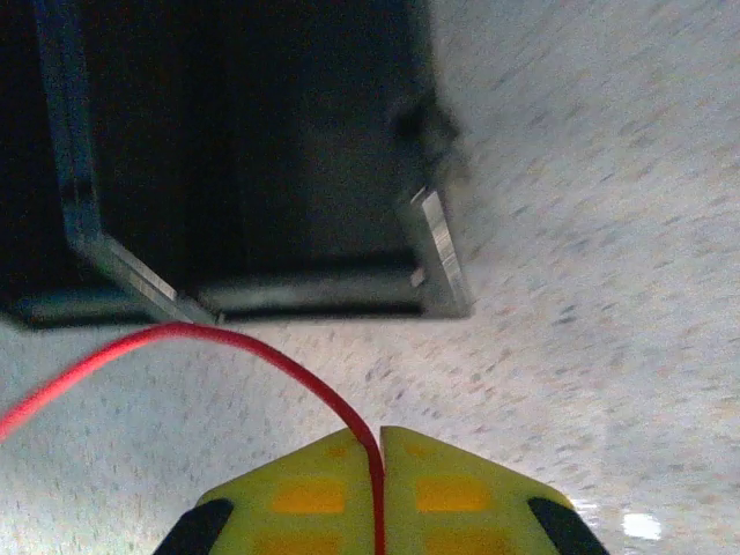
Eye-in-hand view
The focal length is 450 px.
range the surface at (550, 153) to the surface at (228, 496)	160 millimeters
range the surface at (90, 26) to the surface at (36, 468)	290 millimeters
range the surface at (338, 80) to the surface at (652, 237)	139 millimeters
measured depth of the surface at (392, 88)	111 millimeters
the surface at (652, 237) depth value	161 millimeters
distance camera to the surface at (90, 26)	147 millimeters
